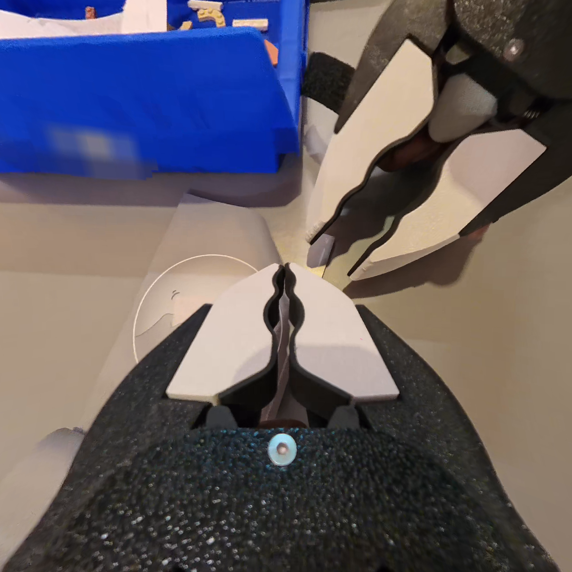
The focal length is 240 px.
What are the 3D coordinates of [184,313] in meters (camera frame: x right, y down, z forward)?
(-0.074, 0.020, 0.175)

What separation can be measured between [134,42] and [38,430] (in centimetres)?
23.9

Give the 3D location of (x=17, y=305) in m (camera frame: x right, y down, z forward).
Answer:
(-0.210, 0.015, 0.188)

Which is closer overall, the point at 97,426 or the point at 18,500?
the point at 97,426

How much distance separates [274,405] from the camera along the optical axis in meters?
0.157

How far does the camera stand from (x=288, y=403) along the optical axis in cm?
16.0

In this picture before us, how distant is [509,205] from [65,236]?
293 mm

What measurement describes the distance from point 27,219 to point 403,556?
1.002ft

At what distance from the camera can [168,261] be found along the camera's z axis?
18.5cm

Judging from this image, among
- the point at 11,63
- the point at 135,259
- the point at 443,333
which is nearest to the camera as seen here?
the point at 11,63

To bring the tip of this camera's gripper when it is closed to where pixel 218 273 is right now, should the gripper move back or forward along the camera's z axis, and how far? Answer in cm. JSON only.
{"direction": "forward", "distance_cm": 3.7}

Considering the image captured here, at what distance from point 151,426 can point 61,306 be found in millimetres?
193

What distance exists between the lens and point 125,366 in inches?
6.67

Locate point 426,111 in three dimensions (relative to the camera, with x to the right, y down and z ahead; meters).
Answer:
(0.059, -0.073, 0.101)

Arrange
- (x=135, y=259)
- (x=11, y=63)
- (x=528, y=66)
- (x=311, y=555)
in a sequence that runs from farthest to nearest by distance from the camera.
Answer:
(x=135, y=259) > (x=11, y=63) > (x=528, y=66) > (x=311, y=555)

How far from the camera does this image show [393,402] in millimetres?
62

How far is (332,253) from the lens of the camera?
18.0 cm

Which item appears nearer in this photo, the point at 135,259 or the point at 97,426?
the point at 97,426

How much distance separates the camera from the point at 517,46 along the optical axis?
3.32 inches

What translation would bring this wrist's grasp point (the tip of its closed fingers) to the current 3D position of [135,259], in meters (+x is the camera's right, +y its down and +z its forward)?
(-0.118, -0.010, 0.046)

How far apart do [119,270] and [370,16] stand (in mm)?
315

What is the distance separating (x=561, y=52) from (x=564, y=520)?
0.757 ft

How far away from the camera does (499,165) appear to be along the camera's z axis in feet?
0.325

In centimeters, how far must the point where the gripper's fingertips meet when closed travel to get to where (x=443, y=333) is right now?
11.7

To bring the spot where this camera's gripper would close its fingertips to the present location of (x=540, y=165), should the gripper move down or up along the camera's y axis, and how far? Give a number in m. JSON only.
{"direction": "up", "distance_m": 0.037}

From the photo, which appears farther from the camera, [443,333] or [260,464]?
[443,333]

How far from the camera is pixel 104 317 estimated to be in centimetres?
18.1
